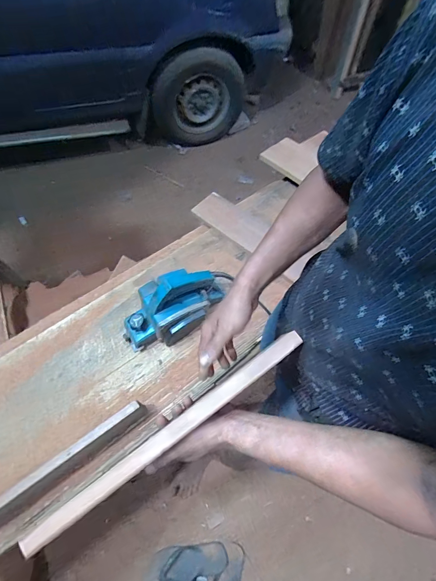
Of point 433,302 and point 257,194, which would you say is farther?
point 257,194

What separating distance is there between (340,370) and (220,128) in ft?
7.894

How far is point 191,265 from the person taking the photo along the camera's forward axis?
90.4 cm

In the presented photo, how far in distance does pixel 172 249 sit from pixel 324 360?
63.6cm

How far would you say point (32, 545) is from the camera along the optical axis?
0.379 meters

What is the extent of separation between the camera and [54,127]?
1.950 metres

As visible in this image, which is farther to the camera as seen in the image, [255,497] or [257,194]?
[255,497]

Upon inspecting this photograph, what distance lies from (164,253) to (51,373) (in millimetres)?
435

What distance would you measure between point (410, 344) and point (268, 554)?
3.998 ft

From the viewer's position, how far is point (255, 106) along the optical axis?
253.6 centimetres

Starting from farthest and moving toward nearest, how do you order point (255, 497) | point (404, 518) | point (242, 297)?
1. point (255, 497)
2. point (242, 297)
3. point (404, 518)

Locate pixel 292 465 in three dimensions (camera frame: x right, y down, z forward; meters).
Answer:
(0.094, 0.219, 0.385)

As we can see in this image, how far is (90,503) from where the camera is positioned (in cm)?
38.2

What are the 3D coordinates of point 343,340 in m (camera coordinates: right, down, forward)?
(0.137, 0.054, 0.335)

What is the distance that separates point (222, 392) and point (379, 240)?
0.863ft

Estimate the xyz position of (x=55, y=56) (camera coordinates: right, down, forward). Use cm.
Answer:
(-80.3, -116.1, 152.4)

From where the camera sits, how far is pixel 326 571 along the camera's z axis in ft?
3.562

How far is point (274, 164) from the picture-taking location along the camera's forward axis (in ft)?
3.462

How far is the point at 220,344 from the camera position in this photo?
0.440 m

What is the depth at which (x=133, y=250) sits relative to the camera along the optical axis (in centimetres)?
206.0

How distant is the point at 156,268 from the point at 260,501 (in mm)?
961

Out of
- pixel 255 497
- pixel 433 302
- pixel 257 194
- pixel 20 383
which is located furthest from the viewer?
pixel 255 497

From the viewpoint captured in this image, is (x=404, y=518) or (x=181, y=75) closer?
(x=404, y=518)
